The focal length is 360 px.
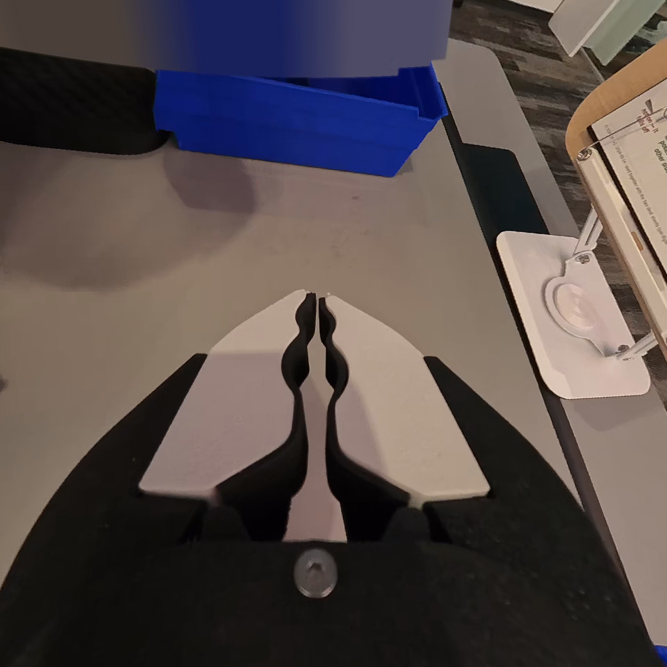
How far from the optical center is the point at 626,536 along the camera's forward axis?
0.370m

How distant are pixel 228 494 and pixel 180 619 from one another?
2.0 centimetres

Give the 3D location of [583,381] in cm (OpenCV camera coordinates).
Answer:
(28.6, 5.4, 42.5)

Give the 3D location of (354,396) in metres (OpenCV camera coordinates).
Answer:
(0.005, 0.014, 0.083)

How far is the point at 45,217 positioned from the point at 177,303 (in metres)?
0.144

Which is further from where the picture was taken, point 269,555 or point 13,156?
point 13,156

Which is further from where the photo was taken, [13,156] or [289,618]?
[13,156]

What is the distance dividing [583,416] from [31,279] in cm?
56.3

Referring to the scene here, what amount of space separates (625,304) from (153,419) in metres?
2.096

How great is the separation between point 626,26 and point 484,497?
12.736ft

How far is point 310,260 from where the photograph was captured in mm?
379

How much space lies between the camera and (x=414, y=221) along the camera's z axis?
44.7 cm

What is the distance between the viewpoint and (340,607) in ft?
0.152

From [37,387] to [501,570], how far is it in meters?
0.327

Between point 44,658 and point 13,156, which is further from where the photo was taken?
point 13,156

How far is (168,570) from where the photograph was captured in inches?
1.90

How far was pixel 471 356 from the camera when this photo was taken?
39.5cm

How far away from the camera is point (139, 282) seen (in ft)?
1.036

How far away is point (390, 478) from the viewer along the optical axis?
0.066 metres

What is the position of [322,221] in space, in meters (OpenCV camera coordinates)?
(-0.014, -0.130, 0.404)

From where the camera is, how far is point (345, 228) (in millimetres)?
411
